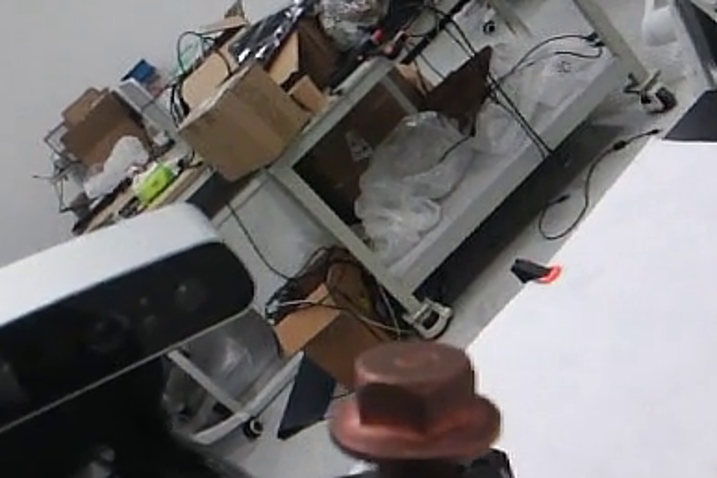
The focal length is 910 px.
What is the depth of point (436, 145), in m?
2.591
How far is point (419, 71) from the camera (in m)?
2.965
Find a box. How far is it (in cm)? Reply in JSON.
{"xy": [249, 121], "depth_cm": 222.4}
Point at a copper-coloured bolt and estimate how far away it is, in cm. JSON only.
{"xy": [414, 408], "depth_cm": 9.6}
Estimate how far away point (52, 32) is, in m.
3.424
